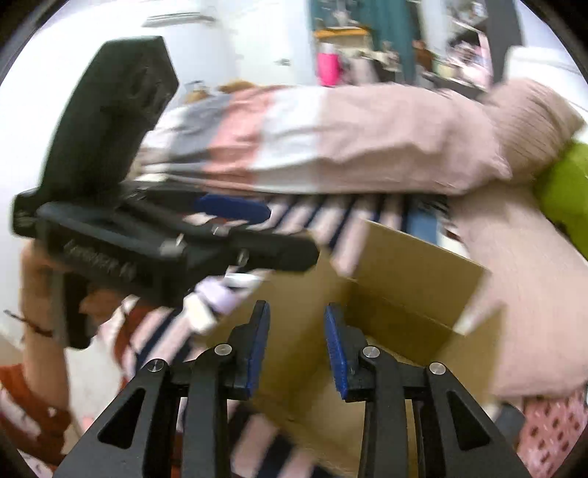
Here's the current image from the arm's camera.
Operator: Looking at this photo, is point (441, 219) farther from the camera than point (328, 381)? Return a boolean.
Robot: True
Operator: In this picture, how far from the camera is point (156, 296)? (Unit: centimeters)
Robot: 6.6
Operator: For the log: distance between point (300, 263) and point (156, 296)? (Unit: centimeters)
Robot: 6.7
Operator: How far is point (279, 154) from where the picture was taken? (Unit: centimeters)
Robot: 51.5
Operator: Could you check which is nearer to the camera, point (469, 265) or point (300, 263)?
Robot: point (300, 263)
